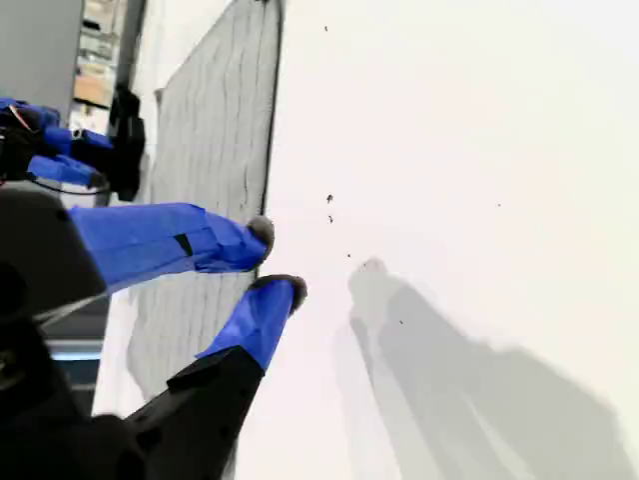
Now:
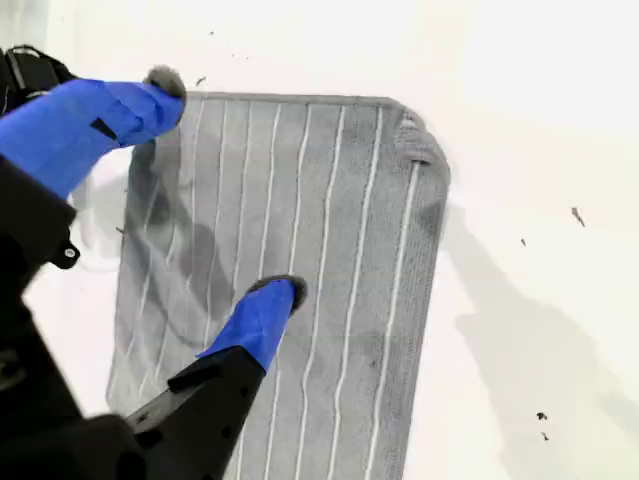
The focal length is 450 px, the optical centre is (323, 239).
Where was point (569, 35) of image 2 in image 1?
out of view
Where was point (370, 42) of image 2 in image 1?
out of view
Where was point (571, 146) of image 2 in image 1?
out of view
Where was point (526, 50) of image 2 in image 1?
out of view
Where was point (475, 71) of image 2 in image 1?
out of view
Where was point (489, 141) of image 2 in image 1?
out of view
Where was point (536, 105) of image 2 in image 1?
out of view
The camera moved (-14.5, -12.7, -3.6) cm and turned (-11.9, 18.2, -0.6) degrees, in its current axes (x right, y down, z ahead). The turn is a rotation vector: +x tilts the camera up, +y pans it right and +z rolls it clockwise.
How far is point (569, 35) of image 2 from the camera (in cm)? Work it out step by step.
Match in image 1: out of view, so can't triangulate
Depth ≈ 17.1 cm
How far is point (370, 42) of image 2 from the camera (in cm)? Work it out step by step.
Match in image 1: out of view, so can't triangulate
Depth ≈ 22.4 cm
